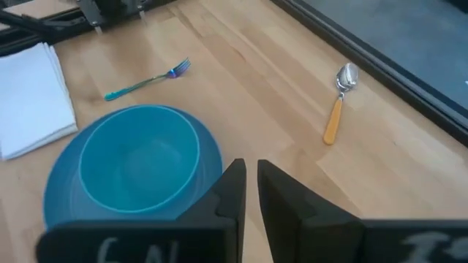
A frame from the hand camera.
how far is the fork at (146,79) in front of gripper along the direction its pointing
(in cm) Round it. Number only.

39

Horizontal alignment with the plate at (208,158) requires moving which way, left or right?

left

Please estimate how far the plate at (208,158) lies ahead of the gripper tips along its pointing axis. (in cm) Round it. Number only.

24

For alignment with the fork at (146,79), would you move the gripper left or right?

left

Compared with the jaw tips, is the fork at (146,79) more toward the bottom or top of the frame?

top

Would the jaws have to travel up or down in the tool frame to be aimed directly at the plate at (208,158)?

down

